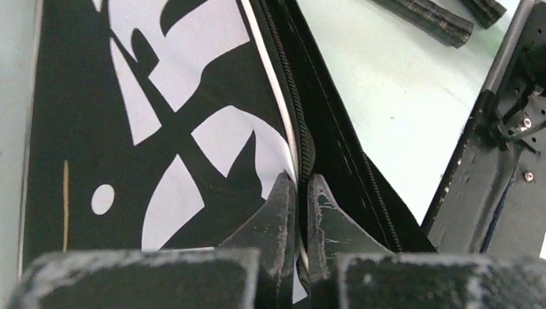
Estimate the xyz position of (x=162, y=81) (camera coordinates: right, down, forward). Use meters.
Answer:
(-0.051, -0.034, 0.183)

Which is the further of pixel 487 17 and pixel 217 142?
pixel 487 17

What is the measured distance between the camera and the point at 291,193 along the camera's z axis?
11.7 centimetres

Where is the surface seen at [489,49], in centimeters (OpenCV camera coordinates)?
(24.6, -12.0, 40.4)

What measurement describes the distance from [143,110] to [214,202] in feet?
0.225

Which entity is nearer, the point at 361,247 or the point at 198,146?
the point at 361,247

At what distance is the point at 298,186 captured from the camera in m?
0.128

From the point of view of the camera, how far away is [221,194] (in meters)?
0.155

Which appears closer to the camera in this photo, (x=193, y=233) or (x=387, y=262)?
(x=387, y=262)

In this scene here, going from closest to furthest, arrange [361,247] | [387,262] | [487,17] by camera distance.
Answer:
[387,262] → [361,247] → [487,17]

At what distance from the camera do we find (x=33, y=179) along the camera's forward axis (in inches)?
9.97

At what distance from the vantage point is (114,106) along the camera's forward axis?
0.212 m

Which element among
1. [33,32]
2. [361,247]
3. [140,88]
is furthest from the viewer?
[33,32]

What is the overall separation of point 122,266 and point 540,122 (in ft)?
1.471

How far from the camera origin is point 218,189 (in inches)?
6.15

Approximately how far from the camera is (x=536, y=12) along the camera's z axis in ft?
1.392

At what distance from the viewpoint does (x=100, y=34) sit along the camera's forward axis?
0.736 ft

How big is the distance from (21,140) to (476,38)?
43.3 centimetres

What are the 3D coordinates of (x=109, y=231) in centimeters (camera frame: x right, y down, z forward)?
(-8.3, 3.9, 20.5)

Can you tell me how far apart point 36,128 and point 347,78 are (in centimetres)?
24.2

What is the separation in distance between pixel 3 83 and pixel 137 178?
0.149m

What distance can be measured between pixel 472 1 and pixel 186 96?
0.368m

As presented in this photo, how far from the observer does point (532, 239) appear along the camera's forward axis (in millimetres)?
352
